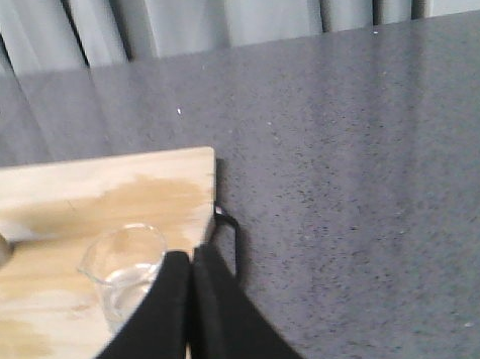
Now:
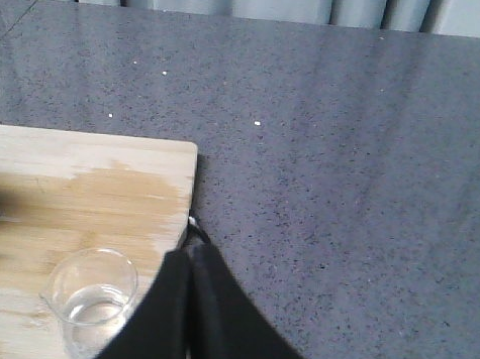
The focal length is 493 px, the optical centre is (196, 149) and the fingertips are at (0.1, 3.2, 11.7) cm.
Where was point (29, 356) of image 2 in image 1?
[74, 342]
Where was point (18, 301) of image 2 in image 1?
[60, 298]
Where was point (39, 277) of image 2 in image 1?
[79, 277]
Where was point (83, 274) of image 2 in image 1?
[120, 257]
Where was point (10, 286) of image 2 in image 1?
[51, 288]
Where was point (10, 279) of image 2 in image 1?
[51, 282]
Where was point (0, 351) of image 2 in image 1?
[46, 342]
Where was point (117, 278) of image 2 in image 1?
[155, 257]
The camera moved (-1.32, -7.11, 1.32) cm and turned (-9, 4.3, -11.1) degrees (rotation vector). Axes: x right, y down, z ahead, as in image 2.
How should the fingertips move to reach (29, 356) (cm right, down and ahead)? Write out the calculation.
Match in image 1: (74, 342)
Lens distortion: small
Without the rotation = (74, 342) rotated by (9, -4.3, 11.1) degrees = (13, 232)
Disparity in y = 232 - 356 = -124 px
Pixels from centre = 232 - 149 = 83 px
Depth = (focal length × move down - pixels from centre × move ahead) / disparity = (493 × (-7.11) - 83 × 1.32) / (-124) = (-3505.23 - 109.56) / (-124) = -3614.79 / (-124) = 29.2 cm
Right of the camera ≈ -9.7 cm
Down from the camera ≈ 12.1 cm
Offset = (right, down, depth) - fingertips = (-9.7, 12.1, 29.2) - (0.1, 3.2, 11.7) = (-9.8, 8.9, 17.5) cm
Between the fingers? no
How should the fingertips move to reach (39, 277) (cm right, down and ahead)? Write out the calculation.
Match in image 1: (79, 277)
Lens distortion: small
Without the rotation = (79, 277) rotated by (9, -4.3, 11.1) degrees = (27, 171)
Disparity in y = 171 - 277 = -106 px
Pixels from centre = 171 - 149 = 22 px
Depth = (focal length × move down - pixels from centre × move ahead) / disparity = (493 × (-7.11) - 22 × 1.32) / (-106) = (-3505.23 - 29.04) / (-106) = -3534.27 / (-106) = 33.3 cm
Right of the camera ≈ -10.5 cm
Down from the camera ≈ 8.6 cm
Offset = (right, down, depth) - fingertips = (-10.5, 8.6, 33.3) - (0.1, 3.2, 11.7) = (-10.6, 5.4, 21.6) cm
Between the fingers? no
